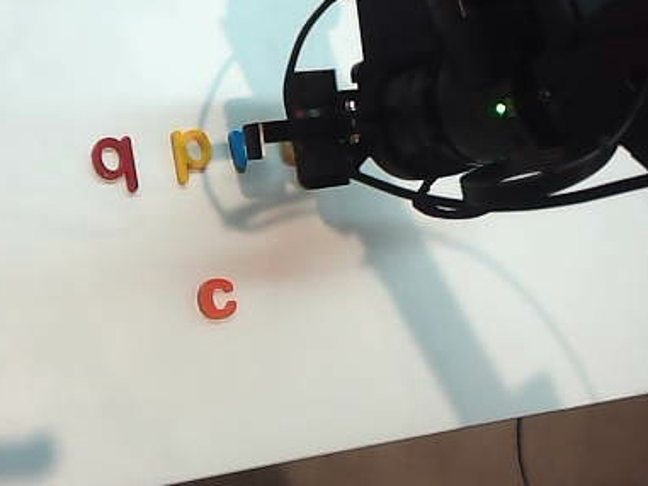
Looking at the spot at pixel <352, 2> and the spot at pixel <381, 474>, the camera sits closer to the spot at pixel <352, 2>.
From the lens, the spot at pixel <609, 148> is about 251mm away.
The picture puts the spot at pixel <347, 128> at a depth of 383mm.
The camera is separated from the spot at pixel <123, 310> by 426mm.
